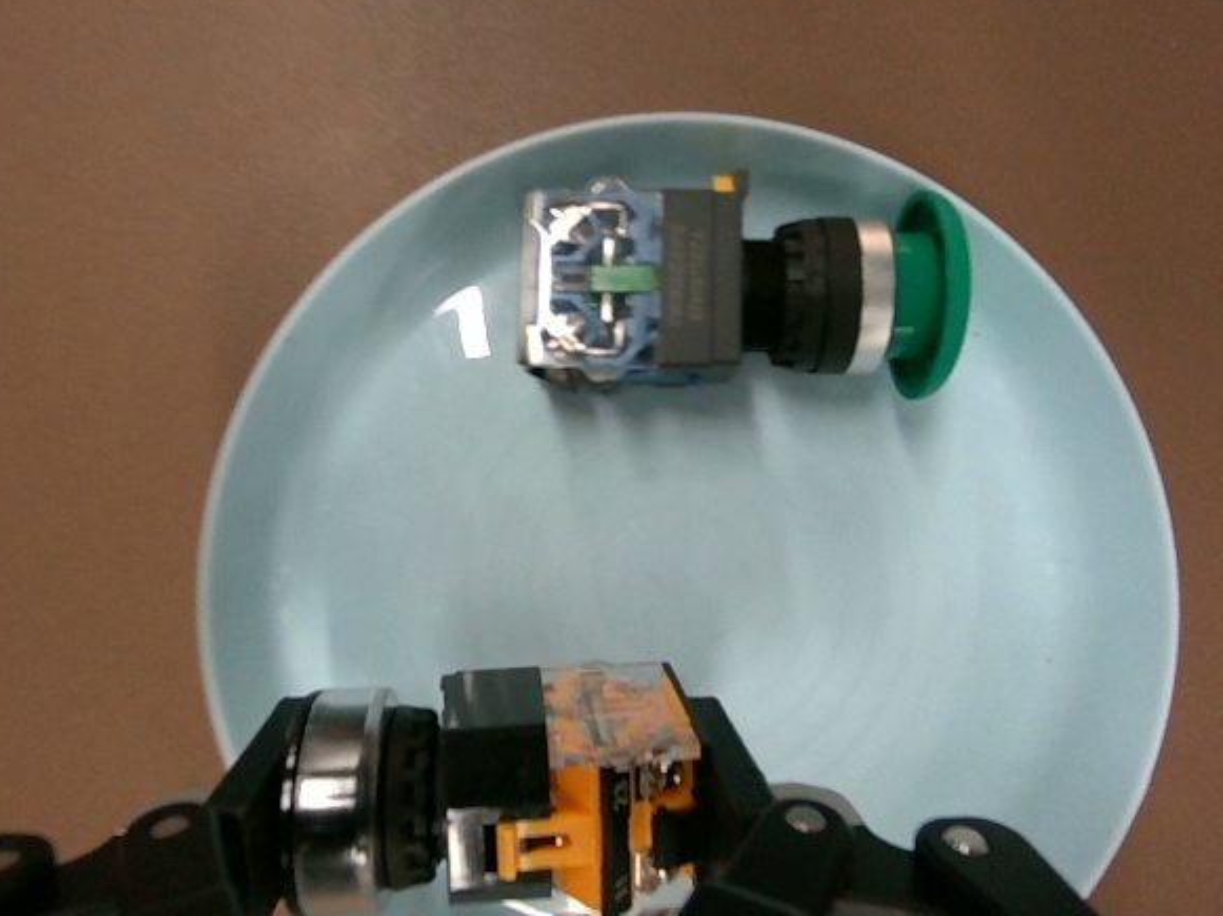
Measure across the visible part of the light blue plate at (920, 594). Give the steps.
True size ≈ 17.7 cm
Opposite edges: (241, 400), (1170, 544)
Size in pixels = sqrt((1170 - 241)^2 + (544 - 400)^2) = 940 px
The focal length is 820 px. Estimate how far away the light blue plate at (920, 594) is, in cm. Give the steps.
Depth = focal length * true size / size in pixels = 820 * 17.7 / 940 = 15.4 cm
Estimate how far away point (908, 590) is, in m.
0.168
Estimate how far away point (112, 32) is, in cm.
18.4
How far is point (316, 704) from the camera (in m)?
0.131
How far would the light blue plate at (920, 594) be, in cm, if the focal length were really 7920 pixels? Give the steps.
Depth = focal length * true size / size in pixels = 7920 * 17.7 / 940 = 149.1 cm
